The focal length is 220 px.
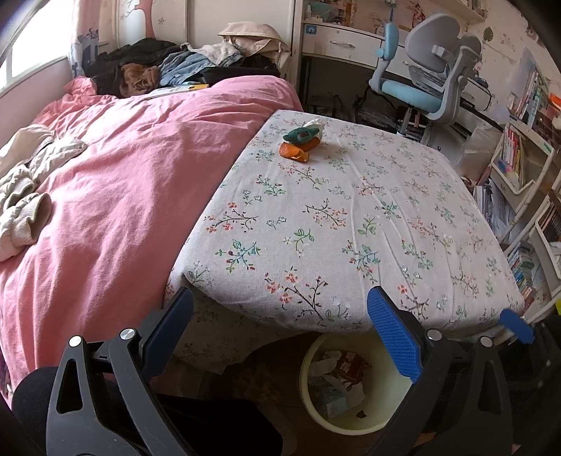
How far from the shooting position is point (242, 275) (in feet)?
0.64

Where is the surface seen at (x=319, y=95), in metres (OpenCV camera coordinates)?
(0.309, -1.021, 1.422)

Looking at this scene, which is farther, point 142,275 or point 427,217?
point 427,217

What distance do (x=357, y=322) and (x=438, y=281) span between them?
4.58 inches

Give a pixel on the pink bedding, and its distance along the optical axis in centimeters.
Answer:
(123, 182), 23.8 centimeters

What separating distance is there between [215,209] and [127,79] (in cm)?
106.8

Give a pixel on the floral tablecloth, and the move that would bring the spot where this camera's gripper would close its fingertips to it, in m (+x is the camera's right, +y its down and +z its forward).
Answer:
(351, 218), offset (0.090, -0.048, 0.129)

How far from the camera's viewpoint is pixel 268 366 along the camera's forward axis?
405 mm

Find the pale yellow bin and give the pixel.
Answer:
(309,396)

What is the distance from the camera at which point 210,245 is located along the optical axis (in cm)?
21.2

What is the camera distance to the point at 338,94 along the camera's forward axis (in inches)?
54.54

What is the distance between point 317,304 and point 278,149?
27.7 centimetres

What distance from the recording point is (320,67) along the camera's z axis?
127.2 cm

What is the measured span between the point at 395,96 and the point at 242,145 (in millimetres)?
765

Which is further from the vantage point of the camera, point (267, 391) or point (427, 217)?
point (267, 391)

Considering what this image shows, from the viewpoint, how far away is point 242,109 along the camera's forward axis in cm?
42.8

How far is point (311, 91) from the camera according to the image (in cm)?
143.0

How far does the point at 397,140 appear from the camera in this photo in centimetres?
46.4

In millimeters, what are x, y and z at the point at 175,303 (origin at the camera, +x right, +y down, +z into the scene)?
(-48, 35, 88)

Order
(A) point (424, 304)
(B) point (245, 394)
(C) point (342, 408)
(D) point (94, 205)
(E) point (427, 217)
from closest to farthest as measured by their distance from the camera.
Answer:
1. (A) point (424, 304)
2. (D) point (94, 205)
3. (E) point (427, 217)
4. (C) point (342, 408)
5. (B) point (245, 394)

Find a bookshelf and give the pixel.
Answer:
(519, 165)
